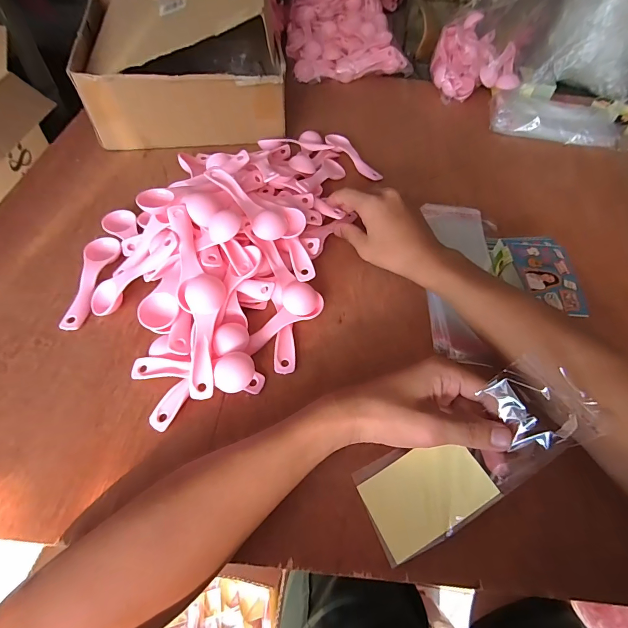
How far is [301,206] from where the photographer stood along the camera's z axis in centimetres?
43.1

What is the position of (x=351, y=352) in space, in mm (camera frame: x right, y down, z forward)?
(39, 38, 364)

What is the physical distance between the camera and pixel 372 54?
69.1 cm

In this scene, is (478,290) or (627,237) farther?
(627,237)

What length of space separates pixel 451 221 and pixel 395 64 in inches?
16.10

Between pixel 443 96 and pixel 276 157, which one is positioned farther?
pixel 443 96

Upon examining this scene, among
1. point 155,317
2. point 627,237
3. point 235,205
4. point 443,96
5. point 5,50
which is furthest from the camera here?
point 5,50

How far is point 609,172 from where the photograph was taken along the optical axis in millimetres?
543

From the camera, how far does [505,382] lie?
0.25 meters

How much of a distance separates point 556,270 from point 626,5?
0.58m

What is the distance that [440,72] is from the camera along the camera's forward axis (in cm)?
64.4

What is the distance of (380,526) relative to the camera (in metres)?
0.28

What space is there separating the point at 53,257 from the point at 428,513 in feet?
1.51

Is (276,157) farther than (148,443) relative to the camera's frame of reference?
Yes

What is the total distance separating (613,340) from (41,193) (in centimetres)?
71.2

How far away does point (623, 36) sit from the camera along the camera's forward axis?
589 mm

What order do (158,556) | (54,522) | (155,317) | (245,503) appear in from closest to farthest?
1. (158,556)
2. (245,503)
3. (54,522)
4. (155,317)

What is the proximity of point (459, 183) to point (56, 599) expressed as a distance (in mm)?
582

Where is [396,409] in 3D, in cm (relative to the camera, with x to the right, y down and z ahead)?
(5.9, 6.7, 25.5)

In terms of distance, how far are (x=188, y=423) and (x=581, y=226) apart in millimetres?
546

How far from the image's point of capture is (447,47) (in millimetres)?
658

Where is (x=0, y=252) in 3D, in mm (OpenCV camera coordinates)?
(-349, -68, 433)

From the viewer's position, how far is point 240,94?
1.644ft
